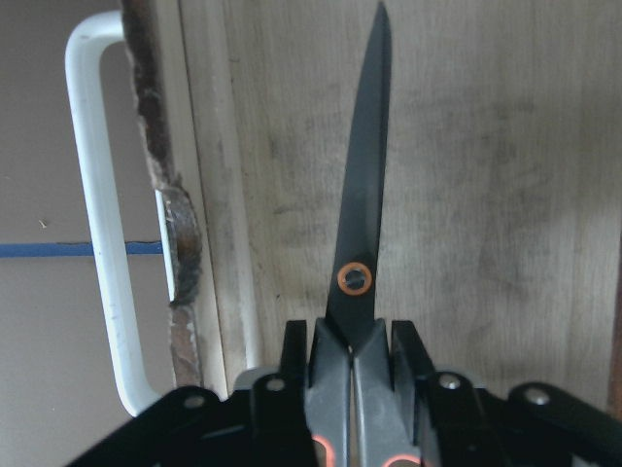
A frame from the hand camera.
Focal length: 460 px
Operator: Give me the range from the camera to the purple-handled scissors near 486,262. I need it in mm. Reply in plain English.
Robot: I don't see any purple-handled scissors in this image.
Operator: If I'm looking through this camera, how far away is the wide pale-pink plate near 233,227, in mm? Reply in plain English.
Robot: This photo doesn't show any wide pale-pink plate.
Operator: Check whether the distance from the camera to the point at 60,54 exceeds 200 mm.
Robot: Yes
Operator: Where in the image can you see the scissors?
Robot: 365,213
